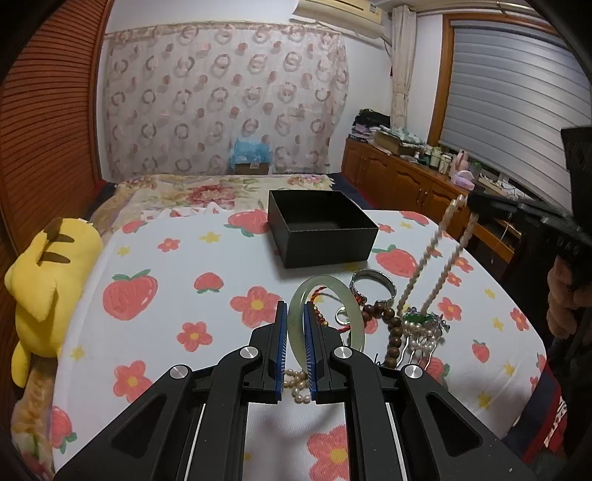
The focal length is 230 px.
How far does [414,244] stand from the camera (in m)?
0.387

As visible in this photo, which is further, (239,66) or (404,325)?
(239,66)

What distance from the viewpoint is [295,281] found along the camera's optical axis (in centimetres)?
27.8

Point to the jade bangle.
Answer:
[326,315]

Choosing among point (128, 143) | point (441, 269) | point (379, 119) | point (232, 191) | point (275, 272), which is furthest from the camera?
point (379, 119)

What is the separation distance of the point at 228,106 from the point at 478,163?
2.092 m

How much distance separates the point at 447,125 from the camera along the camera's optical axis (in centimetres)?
144.0

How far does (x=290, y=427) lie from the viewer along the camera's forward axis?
14.0 cm

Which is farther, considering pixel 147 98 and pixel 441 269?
pixel 147 98

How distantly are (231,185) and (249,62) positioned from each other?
130.0cm

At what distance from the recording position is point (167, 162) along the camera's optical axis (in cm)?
174.1

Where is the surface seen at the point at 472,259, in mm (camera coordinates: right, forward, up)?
(374, 376, -17)

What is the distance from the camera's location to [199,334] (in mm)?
198

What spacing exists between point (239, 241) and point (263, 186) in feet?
3.329

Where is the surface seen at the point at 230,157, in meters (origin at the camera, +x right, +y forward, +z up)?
(-0.611, 1.939, 0.885)

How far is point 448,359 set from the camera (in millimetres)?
196

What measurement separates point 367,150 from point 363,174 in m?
0.239

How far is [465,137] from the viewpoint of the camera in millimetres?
1307
